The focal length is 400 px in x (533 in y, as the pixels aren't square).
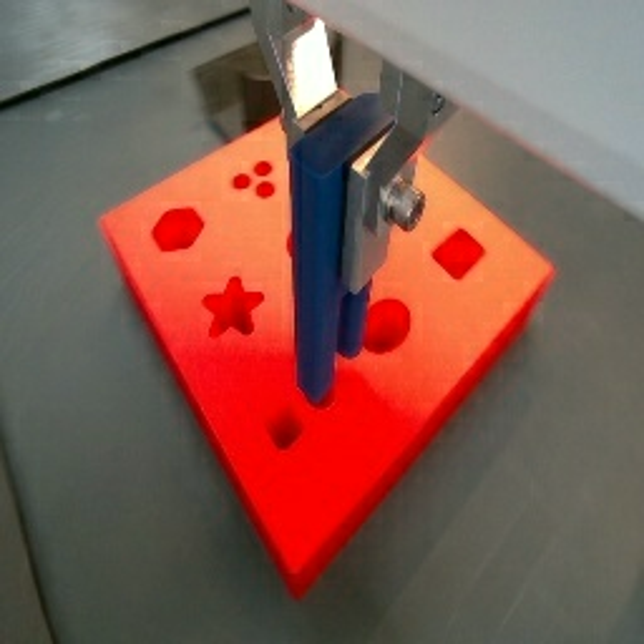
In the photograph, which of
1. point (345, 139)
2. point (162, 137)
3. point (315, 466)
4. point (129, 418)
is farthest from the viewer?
point (162, 137)

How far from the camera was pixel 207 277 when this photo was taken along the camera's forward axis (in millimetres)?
255

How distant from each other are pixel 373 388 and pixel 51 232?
30.2 centimetres

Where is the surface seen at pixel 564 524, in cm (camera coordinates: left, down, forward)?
(-15.2, 9.1, 23.6)

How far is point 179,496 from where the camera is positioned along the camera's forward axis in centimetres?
23.8

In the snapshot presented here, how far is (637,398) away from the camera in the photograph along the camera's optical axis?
278mm

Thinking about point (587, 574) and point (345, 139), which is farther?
point (587, 574)

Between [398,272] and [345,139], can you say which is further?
[398,272]

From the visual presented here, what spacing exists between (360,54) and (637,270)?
358 mm

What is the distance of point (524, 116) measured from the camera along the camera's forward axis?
60 mm

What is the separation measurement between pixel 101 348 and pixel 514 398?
297 millimetres

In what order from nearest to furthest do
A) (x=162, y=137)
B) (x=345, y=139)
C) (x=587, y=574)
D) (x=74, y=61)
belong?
(x=345, y=139)
(x=587, y=574)
(x=162, y=137)
(x=74, y=61)

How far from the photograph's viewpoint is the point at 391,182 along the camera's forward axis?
0.338 feet

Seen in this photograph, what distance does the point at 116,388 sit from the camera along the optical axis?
10.69 inches

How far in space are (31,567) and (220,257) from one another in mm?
171

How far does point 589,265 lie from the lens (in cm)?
34.0

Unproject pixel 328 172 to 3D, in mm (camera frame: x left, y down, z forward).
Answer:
(-4, -31, 105)

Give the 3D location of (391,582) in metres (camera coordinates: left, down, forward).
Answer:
(-0.043, 0.108, 0.219)

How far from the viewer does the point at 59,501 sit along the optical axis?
9.24 inches

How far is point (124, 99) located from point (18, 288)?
218 mm

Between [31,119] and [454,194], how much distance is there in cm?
44.1

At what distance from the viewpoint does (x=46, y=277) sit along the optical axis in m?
0.32

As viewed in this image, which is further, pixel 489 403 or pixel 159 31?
pixel 159 31
